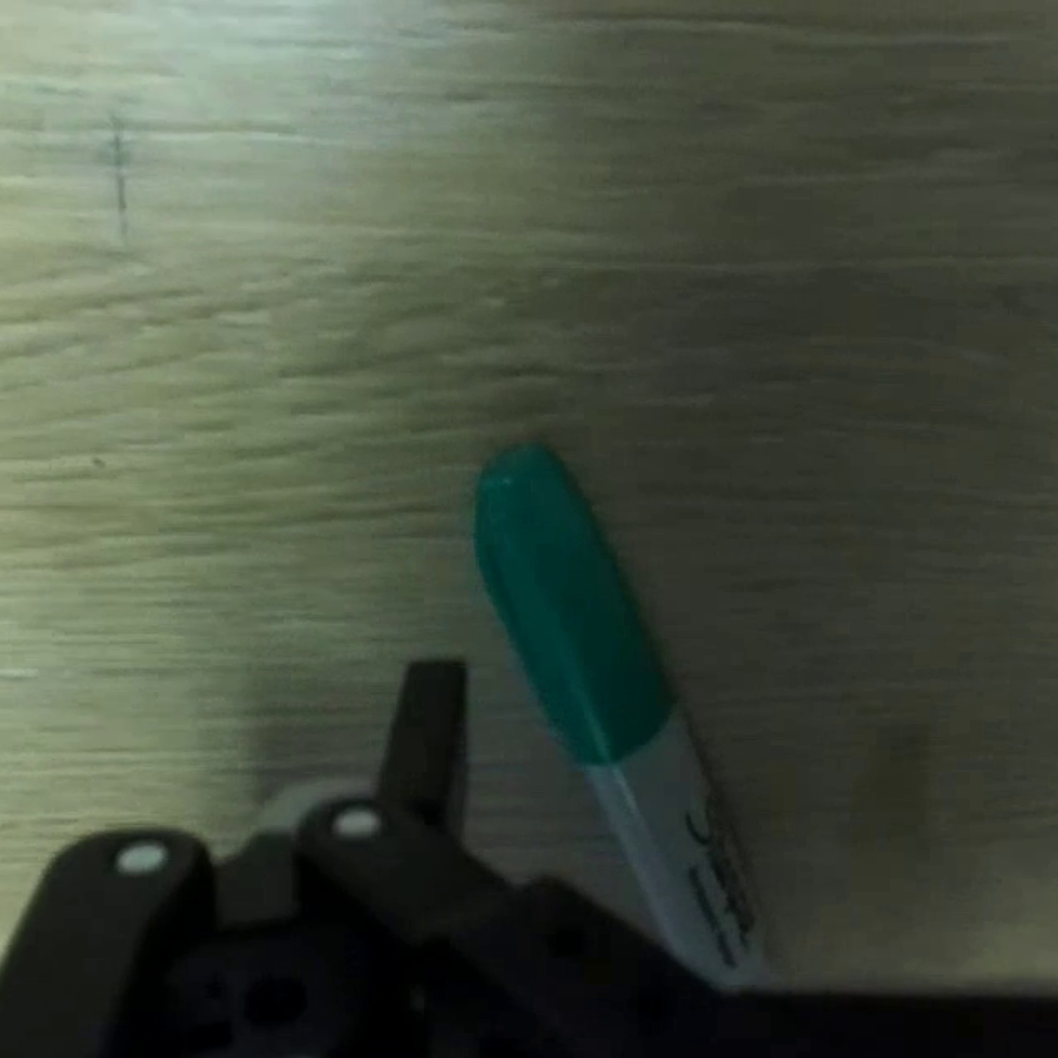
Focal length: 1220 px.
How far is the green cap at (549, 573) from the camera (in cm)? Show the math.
Real size ≈ 5.3 cm
Endpoints: (494, 460), (635, 748)
Size in the image = √((635 − 494)² + (748 − 460)²) = 321 px
Distance from the camera = focal length × real size / size in the image = 1220 × 5.3 / 321 = 20.1 cm
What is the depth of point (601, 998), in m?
0.086
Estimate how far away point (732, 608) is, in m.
0.215
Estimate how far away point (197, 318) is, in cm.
18.5
